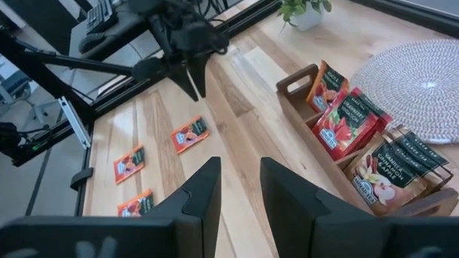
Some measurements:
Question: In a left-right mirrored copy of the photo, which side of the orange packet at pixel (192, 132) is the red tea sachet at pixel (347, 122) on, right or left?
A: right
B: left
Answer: B

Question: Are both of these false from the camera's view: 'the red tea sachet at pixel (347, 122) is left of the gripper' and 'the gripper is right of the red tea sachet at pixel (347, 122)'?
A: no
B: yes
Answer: B

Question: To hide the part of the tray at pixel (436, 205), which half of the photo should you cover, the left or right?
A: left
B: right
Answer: B

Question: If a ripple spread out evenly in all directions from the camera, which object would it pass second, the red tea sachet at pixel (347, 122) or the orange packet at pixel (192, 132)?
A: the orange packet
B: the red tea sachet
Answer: A

